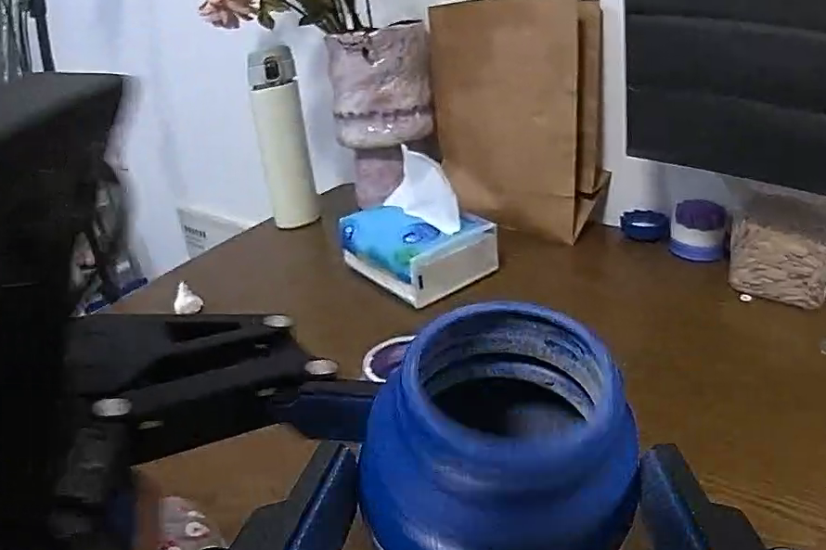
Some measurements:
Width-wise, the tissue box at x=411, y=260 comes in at 0.078 m.
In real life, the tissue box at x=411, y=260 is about 0.159 m long.
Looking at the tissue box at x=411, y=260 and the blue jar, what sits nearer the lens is the blue jar.
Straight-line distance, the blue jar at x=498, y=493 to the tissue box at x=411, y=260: 0.403 m.
